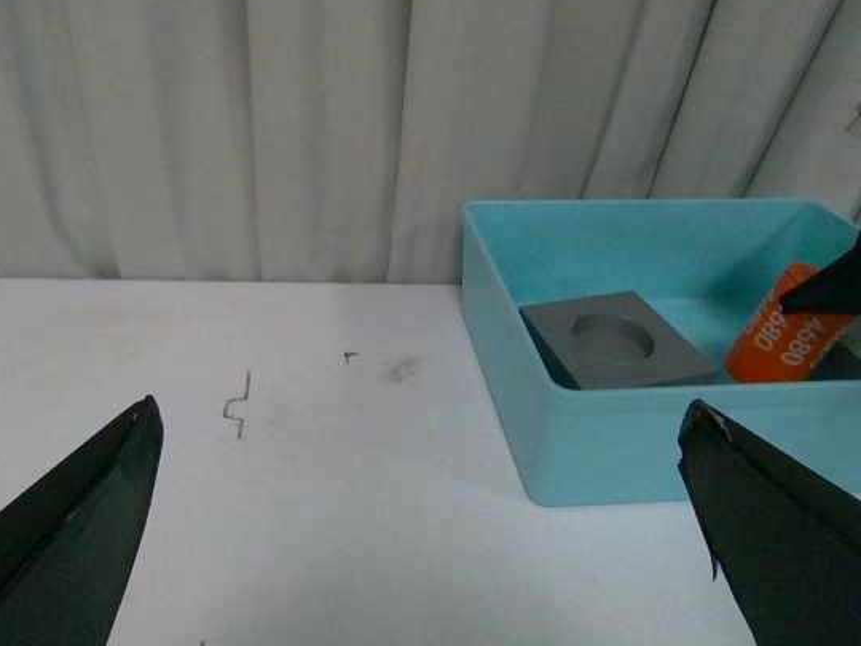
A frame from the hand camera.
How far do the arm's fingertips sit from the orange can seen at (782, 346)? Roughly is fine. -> 42 centimetres.
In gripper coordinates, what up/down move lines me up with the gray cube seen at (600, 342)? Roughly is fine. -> Down: 18 centimetres.
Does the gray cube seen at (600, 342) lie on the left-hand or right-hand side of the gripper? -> Right.
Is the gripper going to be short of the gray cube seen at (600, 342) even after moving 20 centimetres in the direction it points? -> Yes.
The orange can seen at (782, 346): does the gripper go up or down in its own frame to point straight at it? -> Down.
